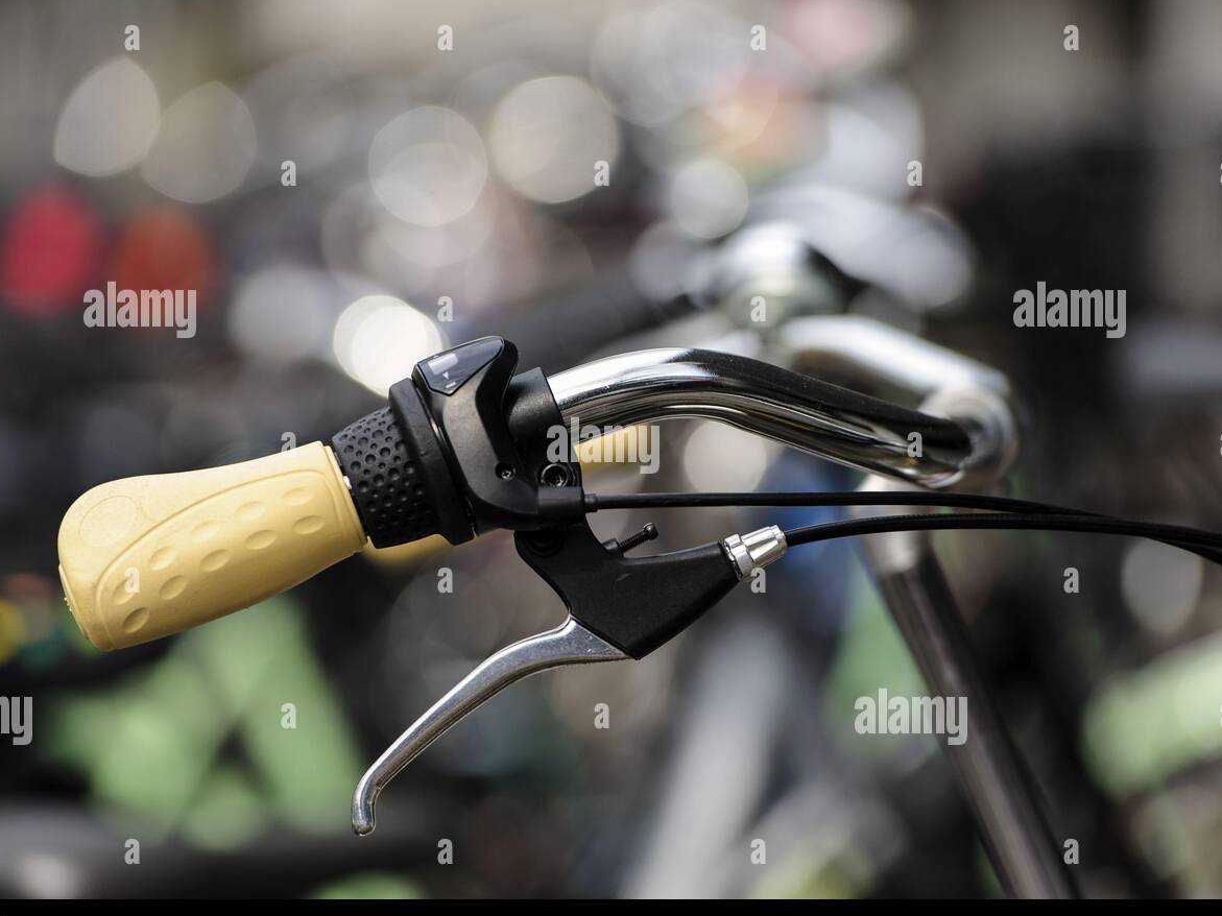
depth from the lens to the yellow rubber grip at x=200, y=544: 14.7 inches
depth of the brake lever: 16.0 inches
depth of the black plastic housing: 15.1 inches
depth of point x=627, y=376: 16.0 inches
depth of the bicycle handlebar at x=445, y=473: 15.1 inches
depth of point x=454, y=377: 15.3 inches
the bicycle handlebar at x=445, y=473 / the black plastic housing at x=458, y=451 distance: 0.3 inches
